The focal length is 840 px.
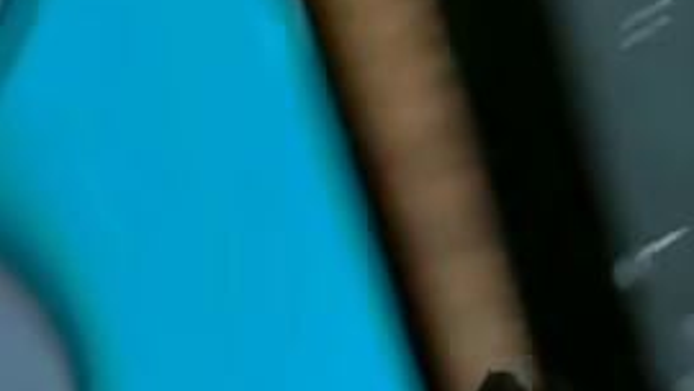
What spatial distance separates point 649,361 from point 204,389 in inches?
5.64

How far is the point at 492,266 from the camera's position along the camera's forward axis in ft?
0.674

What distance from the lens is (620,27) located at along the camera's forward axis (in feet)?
0.529

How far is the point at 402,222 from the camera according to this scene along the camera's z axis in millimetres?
215

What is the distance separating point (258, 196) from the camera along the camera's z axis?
0.232 m

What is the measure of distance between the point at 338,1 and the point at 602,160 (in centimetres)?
7.2

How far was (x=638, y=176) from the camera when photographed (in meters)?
0.172

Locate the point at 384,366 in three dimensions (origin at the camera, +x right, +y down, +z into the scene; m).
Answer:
(0.011, 0.046, 0.233)

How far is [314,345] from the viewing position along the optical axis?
9.61 inches

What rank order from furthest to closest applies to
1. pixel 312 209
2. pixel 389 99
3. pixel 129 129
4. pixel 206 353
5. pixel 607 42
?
pixel 206 353, pixel 129 129, pixel 312 209, pixel 389 99, pixel 607 42

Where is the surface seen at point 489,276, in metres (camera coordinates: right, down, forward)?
(0.036, 0.020, 0.207)

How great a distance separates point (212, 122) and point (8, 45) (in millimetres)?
70

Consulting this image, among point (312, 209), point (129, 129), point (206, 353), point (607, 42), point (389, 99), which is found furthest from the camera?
point (206, 353)

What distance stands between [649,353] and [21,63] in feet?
0.626

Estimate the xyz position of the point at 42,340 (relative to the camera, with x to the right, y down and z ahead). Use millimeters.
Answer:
(-96, 46, 304)

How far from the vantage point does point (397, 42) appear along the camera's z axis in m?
0.194

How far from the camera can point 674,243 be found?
0.571 ft

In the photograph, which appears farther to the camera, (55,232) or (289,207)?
(55,232)

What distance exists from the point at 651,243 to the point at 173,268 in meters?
0.143

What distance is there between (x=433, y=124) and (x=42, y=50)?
0.120m

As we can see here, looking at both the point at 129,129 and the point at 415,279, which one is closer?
the point at 415,279

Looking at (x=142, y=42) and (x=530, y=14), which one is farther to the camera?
(x=142, y=42)

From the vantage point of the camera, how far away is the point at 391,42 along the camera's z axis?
0.638ft
